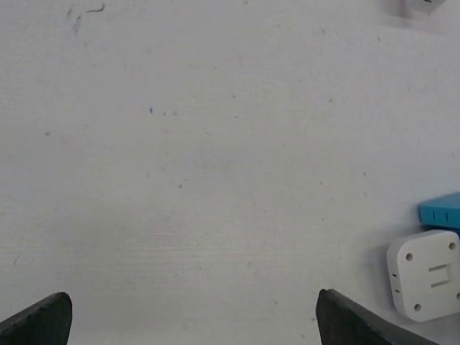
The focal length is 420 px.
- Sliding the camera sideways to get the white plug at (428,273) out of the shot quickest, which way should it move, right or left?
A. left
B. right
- A. left
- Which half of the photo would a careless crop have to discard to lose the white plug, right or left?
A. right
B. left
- A. right
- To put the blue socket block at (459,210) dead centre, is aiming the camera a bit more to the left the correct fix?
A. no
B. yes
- A. no
